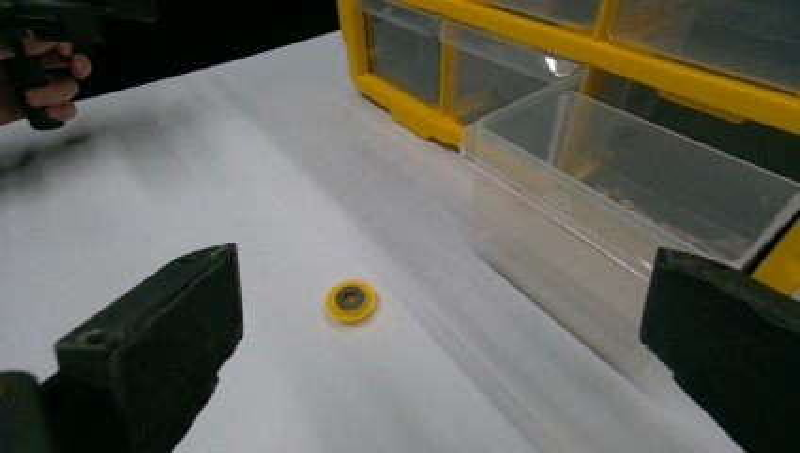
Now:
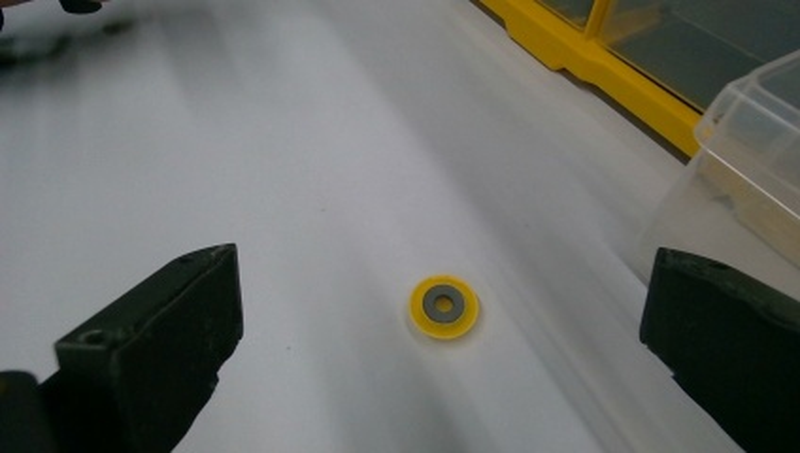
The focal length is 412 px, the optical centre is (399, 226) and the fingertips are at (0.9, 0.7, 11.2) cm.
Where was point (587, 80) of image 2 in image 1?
[448, 142]
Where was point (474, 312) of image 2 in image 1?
[372, 300]
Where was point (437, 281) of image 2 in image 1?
[345, 284]
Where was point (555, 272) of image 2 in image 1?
[431, 268]
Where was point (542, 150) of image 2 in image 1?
[419, 192]
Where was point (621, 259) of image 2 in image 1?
[476, 254]
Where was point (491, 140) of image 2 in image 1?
[382, 189]
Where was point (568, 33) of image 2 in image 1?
[430, 113]
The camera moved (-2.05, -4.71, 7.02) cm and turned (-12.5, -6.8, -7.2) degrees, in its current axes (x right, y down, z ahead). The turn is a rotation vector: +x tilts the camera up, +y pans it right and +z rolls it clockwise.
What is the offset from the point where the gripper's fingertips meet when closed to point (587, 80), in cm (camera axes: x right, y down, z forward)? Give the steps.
In image 1: (448, 142)
Lens distortion: small
With the camera's turn undone = (448, 142) rotated by (12.5, 6.8, 7.2) degrees = (521, 50)
Parallax in x = 521 - 587 = -66 px
Pixels from centre = 521 - 399 = 122 px
Depth = (focal length * move right - pixels from centre * move ahead) / parallax = (412 * (-2.05) - 122 * 7.02) / (-66) = (-844.6 - 856.44) / (-66) = -1701.04 / (-66) = 25.8 cm
Right of the camera = (x - centre x) * depth / focal length = (587 - 399) * 25.8 / 412 = 11.8 cm
Down from the camera = (y - centre y) * depth / focal length = (80 - 226) * 25.8 / 412 = -9.1 cm
Offset = (right, down, depth) - fingertips = (11.8, -9.1, 25.8) - (0.9, 0.7, 11.2) = (10.9, -9.8, 14.6) cm
Between the fingers? no
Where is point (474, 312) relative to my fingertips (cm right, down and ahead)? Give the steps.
In image 1: (372, 300)
Lens distortion: small
With the camera's turn undone = (372, 300) rotated by (12.5, 6.8, 7.2) degrees = (418, 209)
Parallax in y = 209 - 312 = -103 px
Pixels from centre = 209 - 226 = -17 px
Depth = (focal length * move down - pixels from centre * move ahead) / parallax = (412 * (-4.71) - (-17) * 7.02) / (-103) = (-1940.52 - (-119.34)) / (-103) = -1821.18 / (-103) = 17.7 cm
Right of the camera = (x - centre x) * depth / focal length = (474 - 399) * 17.7 / 412 = 3.2 cm
Down from the camera = (y - centre y) * depth / focal length = (312 - 226) * 17.7 / 412 = 3.7 cm
Offset = (right, down, depth) - fingertips = (3.2, 3.7, 17.7) - (0.9, 0.7, 11.2) = (2.3, 3.0, 6.5) cm
Between the fingers? no
